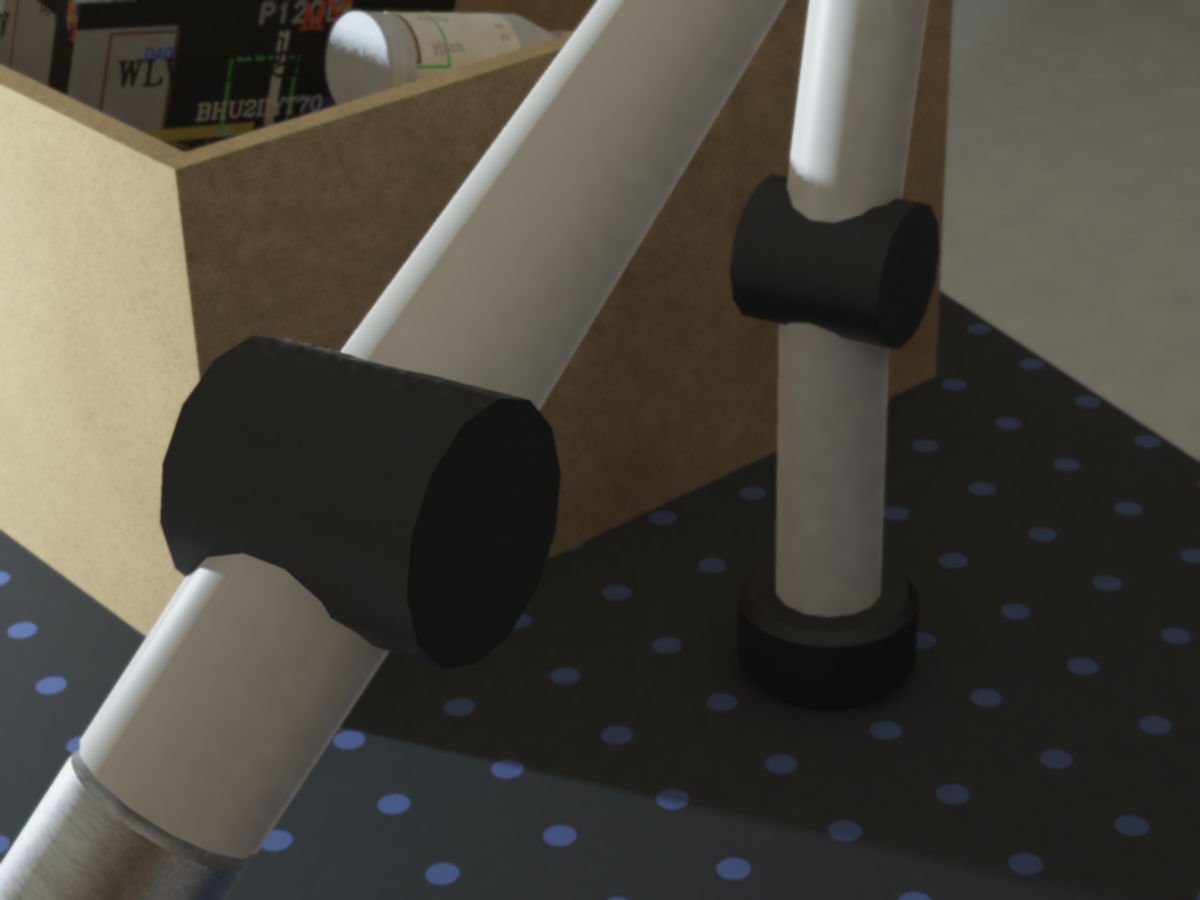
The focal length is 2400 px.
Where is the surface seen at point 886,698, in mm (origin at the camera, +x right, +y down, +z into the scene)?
(109, 95, 914)

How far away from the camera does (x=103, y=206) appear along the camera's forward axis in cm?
86.6

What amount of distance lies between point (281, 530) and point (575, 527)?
0.58m

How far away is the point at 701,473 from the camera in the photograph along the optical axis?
3.472 ft

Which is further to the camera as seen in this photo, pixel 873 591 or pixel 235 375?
pixel 873 591

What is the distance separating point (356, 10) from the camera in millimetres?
1151

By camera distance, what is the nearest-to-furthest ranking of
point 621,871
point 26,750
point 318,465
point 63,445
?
1. point 318,465
2. point 621,871
3. point 26,750
4. point 63,445

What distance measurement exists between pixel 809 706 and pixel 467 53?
32.7 cm

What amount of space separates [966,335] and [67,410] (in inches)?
18.15

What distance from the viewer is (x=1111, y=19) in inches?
154.34

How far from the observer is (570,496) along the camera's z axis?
3.302 ft

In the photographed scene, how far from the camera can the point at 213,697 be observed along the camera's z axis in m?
0.45

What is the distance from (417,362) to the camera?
464mm

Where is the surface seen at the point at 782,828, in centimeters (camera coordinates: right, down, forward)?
(6.4, 13.3, 84.5)

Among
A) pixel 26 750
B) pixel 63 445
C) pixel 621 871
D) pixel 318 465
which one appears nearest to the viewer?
pixel 318 465

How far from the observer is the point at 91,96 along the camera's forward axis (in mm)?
1078

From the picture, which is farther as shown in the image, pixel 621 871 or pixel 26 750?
pixel 26 750

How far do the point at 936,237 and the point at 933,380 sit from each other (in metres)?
0.30

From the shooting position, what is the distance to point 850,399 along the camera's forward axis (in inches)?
33.76

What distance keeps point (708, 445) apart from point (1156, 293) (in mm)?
2054

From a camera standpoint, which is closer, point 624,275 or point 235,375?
point 235,375

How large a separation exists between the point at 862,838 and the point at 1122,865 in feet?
0.29

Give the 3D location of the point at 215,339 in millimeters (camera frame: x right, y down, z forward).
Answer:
(-137, -39, 853)
